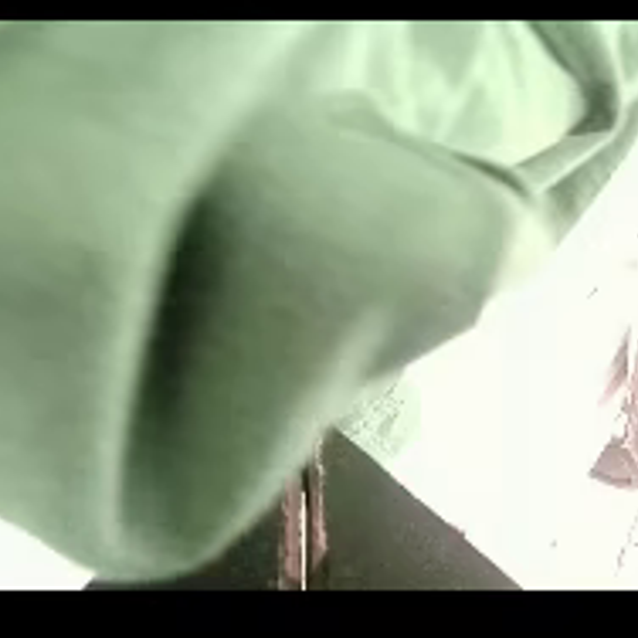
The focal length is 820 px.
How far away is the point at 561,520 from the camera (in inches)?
20.11

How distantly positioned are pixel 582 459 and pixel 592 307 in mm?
119

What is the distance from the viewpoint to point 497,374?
0.370 meters

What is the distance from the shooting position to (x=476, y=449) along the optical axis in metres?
0.377

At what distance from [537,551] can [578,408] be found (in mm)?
93

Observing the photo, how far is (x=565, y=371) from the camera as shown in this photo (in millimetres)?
435

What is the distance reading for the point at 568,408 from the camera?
45.7 centimetres

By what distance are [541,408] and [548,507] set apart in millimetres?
89

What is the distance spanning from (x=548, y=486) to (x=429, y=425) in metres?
0.173

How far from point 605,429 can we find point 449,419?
0.221 m

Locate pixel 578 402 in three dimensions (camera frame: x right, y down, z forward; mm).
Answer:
(148, 48, 467)

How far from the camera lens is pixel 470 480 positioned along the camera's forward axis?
38.2cm

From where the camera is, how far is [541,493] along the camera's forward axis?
465 millimetres

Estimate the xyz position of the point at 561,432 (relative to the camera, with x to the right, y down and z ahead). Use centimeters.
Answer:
(13.7, 6.4, 46.1)

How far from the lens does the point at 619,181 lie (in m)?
0.406

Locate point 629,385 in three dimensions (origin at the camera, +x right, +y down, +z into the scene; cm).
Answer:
(19.7, 4.2, 51.9)

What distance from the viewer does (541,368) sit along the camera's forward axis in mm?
407

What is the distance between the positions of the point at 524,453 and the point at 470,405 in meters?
0.085
